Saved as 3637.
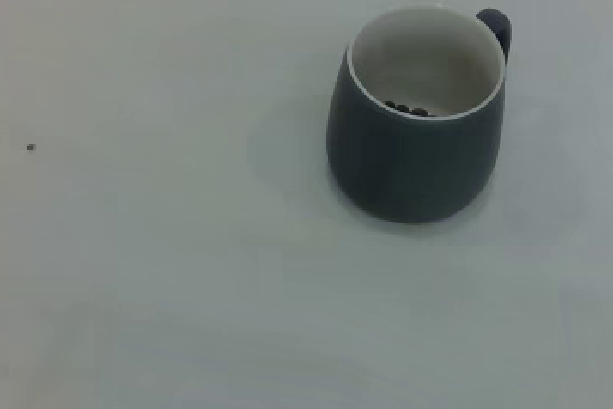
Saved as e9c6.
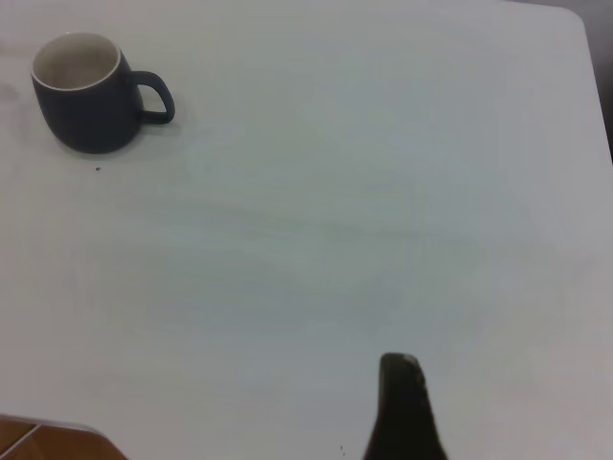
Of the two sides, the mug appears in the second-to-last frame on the right.
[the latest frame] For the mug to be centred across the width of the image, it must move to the right.
